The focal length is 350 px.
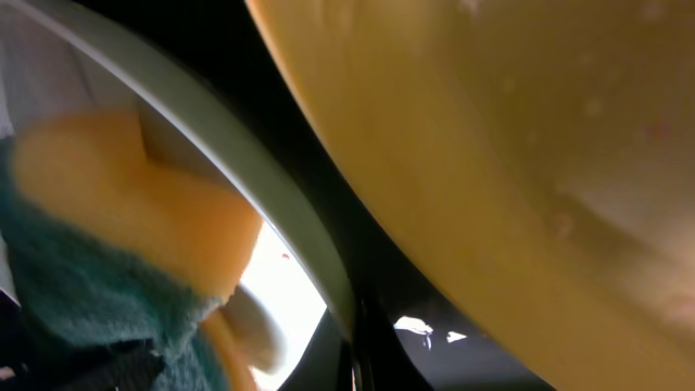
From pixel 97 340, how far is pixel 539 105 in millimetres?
112

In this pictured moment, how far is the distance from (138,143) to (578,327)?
0.361 ft

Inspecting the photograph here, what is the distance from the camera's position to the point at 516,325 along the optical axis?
0.075 meters

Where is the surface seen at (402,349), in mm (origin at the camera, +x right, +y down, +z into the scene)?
(11, 29, 65)

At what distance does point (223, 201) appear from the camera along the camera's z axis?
0.090 metres

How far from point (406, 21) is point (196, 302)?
2.96 inches

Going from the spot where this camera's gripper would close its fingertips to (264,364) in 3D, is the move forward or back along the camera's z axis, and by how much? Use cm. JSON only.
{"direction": "forward", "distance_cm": 3.1}

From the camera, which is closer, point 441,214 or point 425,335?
point 441,214

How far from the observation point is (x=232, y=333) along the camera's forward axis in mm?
122

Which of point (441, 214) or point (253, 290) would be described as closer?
point (441, 214)

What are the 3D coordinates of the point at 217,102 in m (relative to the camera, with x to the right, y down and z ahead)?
(-0.029, -0.021, 0.080)

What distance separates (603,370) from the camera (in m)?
0.074

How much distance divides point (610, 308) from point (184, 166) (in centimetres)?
10.3

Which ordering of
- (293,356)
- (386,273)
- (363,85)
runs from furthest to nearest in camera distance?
1. (293,356)
2. (386,273)
3. (363,85)

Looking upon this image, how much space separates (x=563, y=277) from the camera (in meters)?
0.073

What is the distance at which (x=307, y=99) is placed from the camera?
71mm

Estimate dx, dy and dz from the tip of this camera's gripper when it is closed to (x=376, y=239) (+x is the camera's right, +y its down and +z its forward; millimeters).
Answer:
(9, -23, -2)

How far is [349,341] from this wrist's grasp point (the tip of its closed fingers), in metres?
0.022

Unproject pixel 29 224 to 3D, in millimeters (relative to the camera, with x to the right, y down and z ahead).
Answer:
(-67, 6, 74)

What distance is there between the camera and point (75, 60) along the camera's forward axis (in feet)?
0.287

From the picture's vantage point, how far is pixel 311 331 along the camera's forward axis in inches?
4.40

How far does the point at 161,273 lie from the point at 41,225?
0.086 ft

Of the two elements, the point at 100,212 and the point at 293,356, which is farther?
the point at 293,356

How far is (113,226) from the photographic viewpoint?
7.6cm

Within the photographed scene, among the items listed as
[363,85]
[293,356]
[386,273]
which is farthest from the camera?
[293,356]

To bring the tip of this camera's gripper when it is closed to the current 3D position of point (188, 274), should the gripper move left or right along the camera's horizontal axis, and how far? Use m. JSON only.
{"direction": "left", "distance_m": 0.036}

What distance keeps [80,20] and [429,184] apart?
80mm
